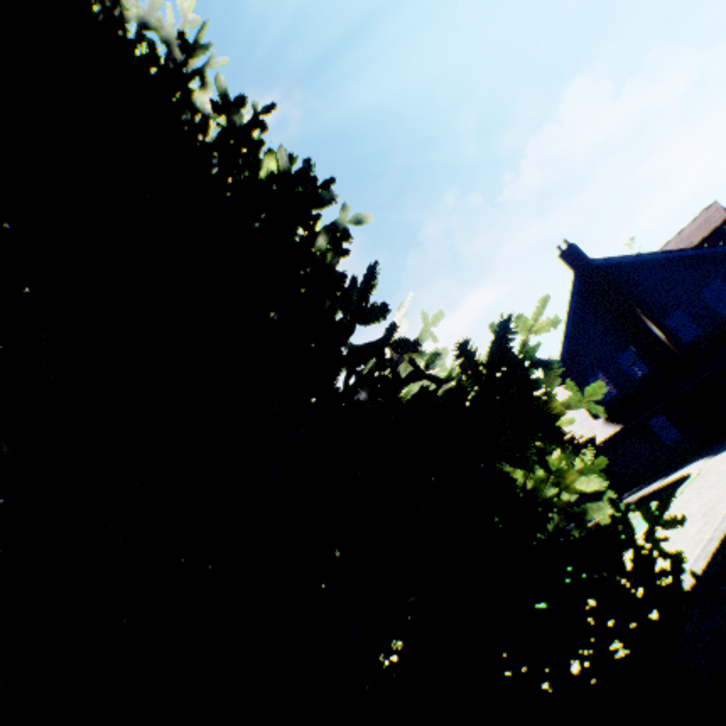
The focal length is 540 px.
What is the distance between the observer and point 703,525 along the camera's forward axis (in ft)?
41.2

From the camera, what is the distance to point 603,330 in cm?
2945

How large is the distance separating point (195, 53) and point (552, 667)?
554cm

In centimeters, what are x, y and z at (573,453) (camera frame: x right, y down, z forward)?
(87, 38, 223)

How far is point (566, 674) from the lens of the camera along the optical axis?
2905 mm

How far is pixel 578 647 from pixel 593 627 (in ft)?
0.46

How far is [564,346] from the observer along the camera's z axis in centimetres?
3062

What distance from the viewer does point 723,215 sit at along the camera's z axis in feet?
99.8

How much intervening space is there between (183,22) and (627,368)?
92.8 feet

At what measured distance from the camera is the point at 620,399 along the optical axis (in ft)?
96.2

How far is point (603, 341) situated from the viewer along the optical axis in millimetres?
29523

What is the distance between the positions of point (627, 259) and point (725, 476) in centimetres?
1441

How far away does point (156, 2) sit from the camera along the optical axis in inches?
225

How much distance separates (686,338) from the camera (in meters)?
32.1

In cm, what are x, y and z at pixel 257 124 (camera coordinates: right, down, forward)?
(-88, -199, 456)

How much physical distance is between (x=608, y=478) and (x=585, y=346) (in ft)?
24.6

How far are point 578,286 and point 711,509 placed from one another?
18459 millimetres

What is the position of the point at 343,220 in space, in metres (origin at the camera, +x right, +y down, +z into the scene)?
(-0.16, -1.23, 4.72)
